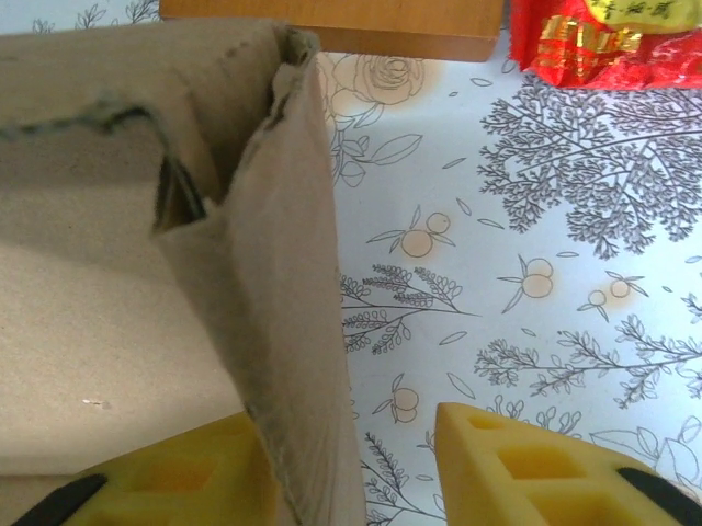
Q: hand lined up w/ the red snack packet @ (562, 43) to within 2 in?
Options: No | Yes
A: No
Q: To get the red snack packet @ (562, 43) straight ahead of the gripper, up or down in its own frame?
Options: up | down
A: up
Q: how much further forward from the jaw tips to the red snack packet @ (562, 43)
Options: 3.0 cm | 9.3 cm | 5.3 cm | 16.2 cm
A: 9.3 cm
